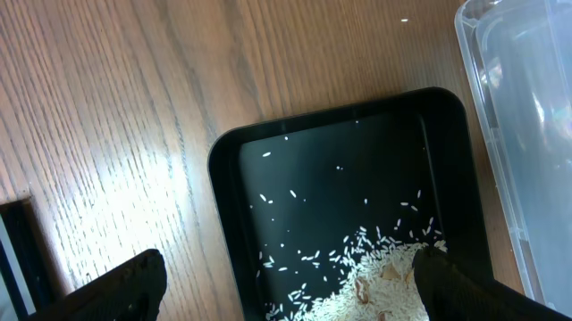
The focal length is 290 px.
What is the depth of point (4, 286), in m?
0.207
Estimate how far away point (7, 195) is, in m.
0.219
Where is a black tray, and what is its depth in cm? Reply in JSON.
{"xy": [396, 141], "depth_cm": 24.3}
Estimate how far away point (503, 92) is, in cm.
24.1
